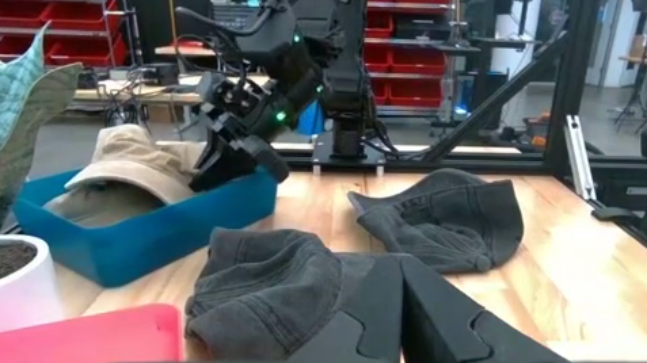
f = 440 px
Q1. Would moving the gripper 0.2 meters in its pointing direction leave it still before the grey hat at [448, 221]?
(A) Yes (B) No
A1. A

Q2. Estimate the left/right move needed to align the gripper with the grey hat at [448, 221].
(A) right by 0.093 meters (B) left by 0.093 meters
A2. A

